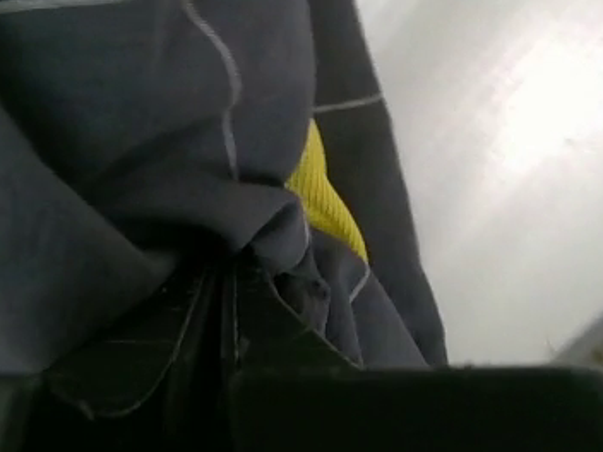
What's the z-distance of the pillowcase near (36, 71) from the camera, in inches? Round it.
It's 4 inches away.
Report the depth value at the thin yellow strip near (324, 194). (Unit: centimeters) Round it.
The depth is 16 centimeters.
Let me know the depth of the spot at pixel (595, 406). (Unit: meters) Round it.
It's roughly 0.03 meters from the lens.
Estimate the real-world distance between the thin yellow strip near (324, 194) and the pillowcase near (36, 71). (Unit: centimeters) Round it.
It's about 7 centimeters.
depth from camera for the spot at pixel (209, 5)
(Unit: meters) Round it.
Roughly 0.12 meters.
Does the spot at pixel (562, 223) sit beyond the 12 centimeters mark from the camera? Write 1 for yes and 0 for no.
1
